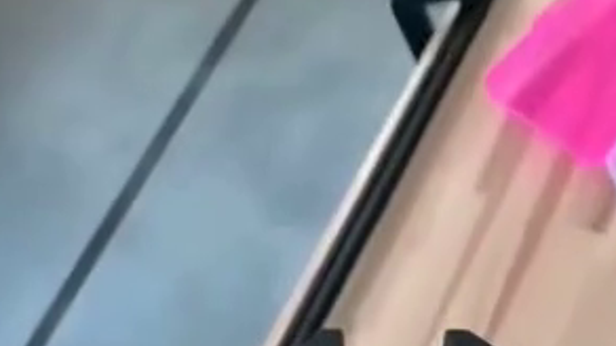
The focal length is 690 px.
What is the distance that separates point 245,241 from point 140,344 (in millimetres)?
377

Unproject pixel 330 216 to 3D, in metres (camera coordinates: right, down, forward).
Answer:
(0.055, 0.107, 1.665)

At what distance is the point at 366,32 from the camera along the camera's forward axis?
1.922m

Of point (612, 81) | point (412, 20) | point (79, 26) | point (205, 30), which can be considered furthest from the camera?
point (79, 26)

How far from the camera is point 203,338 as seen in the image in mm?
1647

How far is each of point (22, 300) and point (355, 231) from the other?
169.1cm

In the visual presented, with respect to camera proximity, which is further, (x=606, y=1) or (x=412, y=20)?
(x=412, y=20)

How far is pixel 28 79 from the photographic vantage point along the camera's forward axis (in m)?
2.564

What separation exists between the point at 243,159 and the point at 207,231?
22.2cm

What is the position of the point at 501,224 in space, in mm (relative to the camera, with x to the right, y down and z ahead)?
(158, 42, 551)

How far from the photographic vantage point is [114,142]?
2163 millimetres

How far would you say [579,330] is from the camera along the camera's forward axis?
48.1 cm

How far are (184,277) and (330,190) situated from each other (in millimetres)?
442

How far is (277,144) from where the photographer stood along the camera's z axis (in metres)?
1.858

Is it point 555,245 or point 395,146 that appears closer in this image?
point 555,245

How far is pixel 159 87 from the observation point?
86.73 inches

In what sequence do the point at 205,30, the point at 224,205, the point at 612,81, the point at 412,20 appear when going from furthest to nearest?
the point at 205,30, the point at 224,205, the point at 412,20, the point at 612,81

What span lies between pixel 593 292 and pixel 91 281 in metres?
1.657

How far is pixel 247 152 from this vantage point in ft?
6.209

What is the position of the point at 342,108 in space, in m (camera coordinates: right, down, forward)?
(0.093, -0.165, 1.819)

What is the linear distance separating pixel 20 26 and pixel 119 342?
1553mm

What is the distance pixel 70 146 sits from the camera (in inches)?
88.98

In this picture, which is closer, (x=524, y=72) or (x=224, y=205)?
(x=524, y=72)
